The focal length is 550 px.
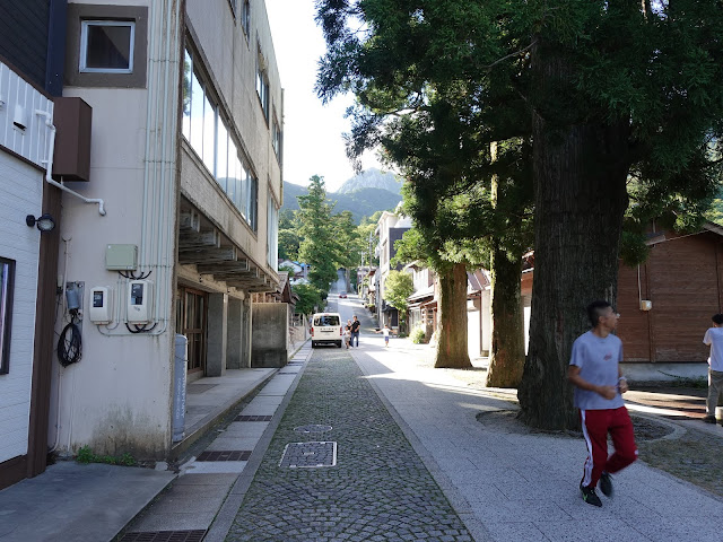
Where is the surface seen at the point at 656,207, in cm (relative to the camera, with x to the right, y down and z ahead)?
(583, -126, 1077)

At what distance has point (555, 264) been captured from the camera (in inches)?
315

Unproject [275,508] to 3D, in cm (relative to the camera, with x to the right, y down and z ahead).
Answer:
(-76, 209, 480)

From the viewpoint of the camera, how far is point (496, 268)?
515 inches

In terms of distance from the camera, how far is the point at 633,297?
48.3ft

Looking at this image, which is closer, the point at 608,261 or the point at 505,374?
the point at 608,261

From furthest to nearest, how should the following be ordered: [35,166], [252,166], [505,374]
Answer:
[252,166]
[505,374]
[35,166]

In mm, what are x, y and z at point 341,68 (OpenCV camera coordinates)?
(-295, -3022, 8141)

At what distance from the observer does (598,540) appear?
3.94m

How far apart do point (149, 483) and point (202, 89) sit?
666 cm

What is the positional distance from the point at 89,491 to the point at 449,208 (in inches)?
396

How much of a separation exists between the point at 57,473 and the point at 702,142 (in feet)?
26.1

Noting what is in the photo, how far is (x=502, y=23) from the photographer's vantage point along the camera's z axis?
7215 millimetres

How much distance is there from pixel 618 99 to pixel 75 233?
6.27m

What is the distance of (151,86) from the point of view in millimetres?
6742

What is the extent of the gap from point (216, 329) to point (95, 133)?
903 centimetres

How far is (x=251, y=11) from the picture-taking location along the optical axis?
1523cm

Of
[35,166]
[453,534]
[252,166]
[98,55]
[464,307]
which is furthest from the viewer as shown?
[464,307]

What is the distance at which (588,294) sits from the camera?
307 inches

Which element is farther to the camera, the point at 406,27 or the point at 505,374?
the point at 505,374

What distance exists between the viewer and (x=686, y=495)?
196 inches

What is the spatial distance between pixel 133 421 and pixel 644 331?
1319 centimetres
